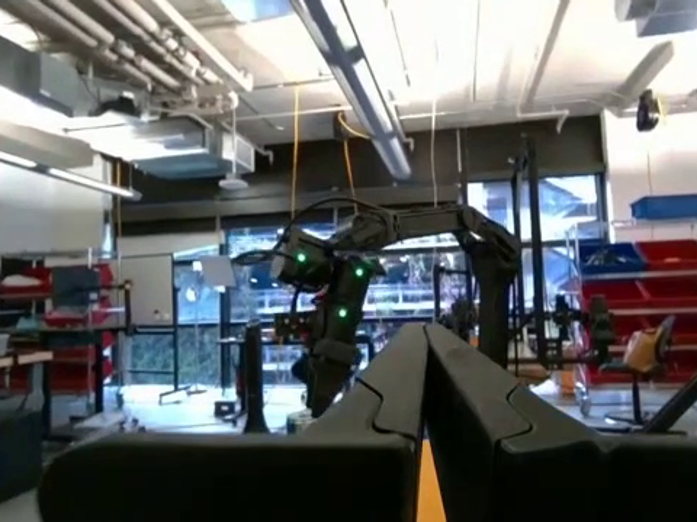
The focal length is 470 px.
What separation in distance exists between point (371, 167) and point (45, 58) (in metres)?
3.005

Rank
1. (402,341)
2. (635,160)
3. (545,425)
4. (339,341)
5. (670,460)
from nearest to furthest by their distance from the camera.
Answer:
(670,460) → (545,425) → (402,341) → (339,341) → (635,160)

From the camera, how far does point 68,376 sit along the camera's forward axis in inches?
190.42

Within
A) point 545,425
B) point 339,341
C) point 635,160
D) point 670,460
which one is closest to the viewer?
point 670,460

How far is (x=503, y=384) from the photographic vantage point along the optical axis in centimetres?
7.2

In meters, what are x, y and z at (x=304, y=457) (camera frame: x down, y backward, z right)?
(0.015, -0.035, -0.003)

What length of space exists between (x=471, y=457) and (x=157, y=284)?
18.588 ft

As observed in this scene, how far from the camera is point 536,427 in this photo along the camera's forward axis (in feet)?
0.194

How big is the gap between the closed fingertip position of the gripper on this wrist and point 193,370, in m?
5.385

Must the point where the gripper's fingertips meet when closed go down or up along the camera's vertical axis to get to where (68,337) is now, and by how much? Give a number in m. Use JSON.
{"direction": "down", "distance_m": 0.685}

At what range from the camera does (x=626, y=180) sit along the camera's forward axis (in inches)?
176.70

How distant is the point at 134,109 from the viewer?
4055mm

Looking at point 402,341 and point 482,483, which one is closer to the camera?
point 482,483

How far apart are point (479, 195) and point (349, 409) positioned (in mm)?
5092

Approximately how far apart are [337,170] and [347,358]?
4.872 meters

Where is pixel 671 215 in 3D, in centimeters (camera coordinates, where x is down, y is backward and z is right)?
(-35.9, -349.2, 252.8)

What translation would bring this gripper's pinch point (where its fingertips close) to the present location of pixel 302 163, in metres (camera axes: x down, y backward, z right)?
(-1.134, -5.310, -0.526)

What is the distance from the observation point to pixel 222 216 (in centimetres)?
547.9

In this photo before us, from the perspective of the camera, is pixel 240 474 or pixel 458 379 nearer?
pixel 240 474

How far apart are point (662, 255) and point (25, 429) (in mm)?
4850

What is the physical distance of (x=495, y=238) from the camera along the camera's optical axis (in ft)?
2.474

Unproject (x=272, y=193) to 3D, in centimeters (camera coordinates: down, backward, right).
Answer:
(-76.4, -542.1, -85.1)

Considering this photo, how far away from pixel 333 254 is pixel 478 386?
57.6 cm

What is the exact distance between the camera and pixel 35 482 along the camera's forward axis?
11.428 feet

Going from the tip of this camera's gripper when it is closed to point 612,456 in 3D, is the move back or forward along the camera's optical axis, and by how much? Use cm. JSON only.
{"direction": "back", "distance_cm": 7.4}

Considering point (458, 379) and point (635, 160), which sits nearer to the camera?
point (458, 379)

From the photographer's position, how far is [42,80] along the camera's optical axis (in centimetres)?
367.0
